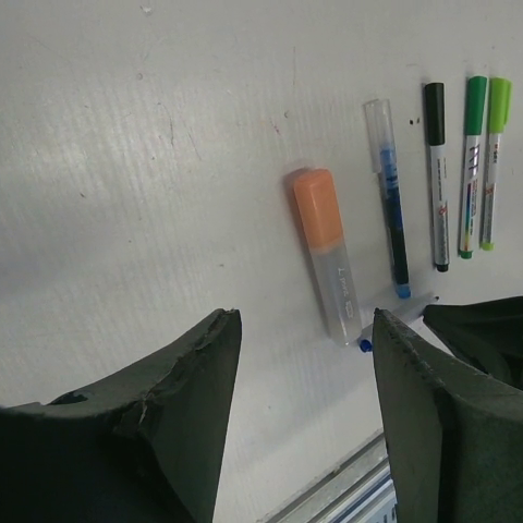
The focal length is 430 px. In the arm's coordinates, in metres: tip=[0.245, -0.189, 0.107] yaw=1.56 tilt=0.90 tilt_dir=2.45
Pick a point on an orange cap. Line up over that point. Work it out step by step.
Orange cap: at (315, 190)
Going straight down, the gripper lands at: (197, 269)
Offset right in the picture: about 0.062 m
Offset up in the picture: about 0.040 m
Picture right, in the arm's axes = (cos(yaw), sin(yaw)) = (cos(1.56), sin(1.56)) = (0.011, 1.000)
Picture up, in the arm's axes = (-sin(yaw), cos(yaw)) = (-1.000, 0.011)
Move = offset right * picture right + offset up * picture up = 0.062 * (0.011, 1.000) + 0.040 * (-1.000, 0.011) = (-0.039, 0.062) m
Goal = tip + move = (0.245, -0.189) + (-0.039, 0.062) = (0.206, -0.127) m
Distance to move = sqrt((-0.039)^2 + 0.062^2) = 0.073 m
Already lined up (within 0.02 m)? 0.073 >= 0.02, so no
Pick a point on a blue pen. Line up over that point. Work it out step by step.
Blue pen: at (377, 111)
Going straight down, the gripper lands at: (197, 269)
Offset right in the picture: about 0.116 m
Offset up in the picture: about 0.085 m
Picture right, in the arm's axes = (cos(yaw), sin(yaw)) = (cos(1.56), sin(1.56)) = (0.011, 1.000)
Picture up, in the arm's axes = (-sin(yaw), cos(yaw)) = (-1.000, 0.011)
Move = offset right * picture right + offset up * picture up = 0.116 * (0.011, 1.000) + 0.085 * (-1.000, 0.011) = (-0.084, 0.117) m
Goal = tip + move = (0.245, -0.189) + (-0.084, 0.117) = (0.161, -0.072) m
Distance to move = sqrt((-0.084)^2 + 0.117^2) = 0.144 m
Already lined up (within 0.02 m)? 0.144 >= 0.02, so no
